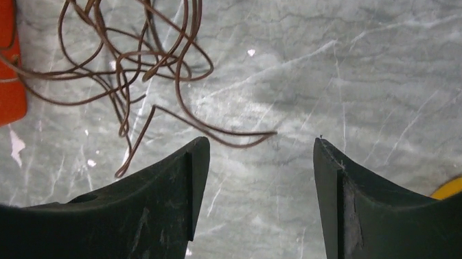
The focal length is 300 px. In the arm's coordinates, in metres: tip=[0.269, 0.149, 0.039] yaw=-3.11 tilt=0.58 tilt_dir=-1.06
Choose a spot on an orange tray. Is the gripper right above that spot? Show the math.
Orange tray: at (1, 98)
Where the gripper would land: (278, 120)
Error right in the picture ≈ -0.206 m
Error up in the picture ≈ 0.001 m
Picture right, in the arm's axes = (cos(yaw), sin(yaw)) = (cos(-3.11), sin(-3.11)) = (-1.000, -0.032)
Picture up, in the arm's axes = (-sin(yaw), cos(yaw)) = (0.032, -1.000)
Move = error right × picture right + error up × picture up = -0.206 × (-1.000, -0.032) + 0.001 × (0.032, -1.000) = (0.206, 0.006) m
Goal = tip + move = (0.269, 0.149) + (0.206, 0.006) = (0.475, 0.155) m
Length of the move = √(0.206² + 0.006²) = 0.206 m
Lined up (within 0.02 m)? 0.206 ≥ 0.02, so no
